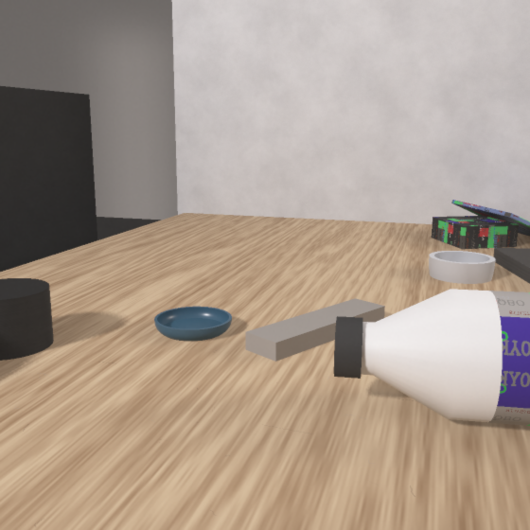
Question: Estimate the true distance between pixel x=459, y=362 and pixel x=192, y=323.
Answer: around 0.21 meters

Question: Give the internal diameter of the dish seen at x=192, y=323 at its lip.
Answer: around 0.05 meters

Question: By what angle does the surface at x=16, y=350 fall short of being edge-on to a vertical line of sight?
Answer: around 0 deg

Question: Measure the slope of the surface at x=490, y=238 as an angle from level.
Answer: around 90 deg

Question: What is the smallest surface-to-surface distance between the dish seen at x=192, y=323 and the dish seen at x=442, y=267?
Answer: around 0.23 meters

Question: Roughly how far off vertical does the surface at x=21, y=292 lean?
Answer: around 88 deg

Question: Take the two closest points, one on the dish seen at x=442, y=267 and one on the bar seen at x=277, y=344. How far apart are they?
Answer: around 0.14 meters

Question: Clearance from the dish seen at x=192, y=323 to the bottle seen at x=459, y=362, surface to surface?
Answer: around 0.11 meters

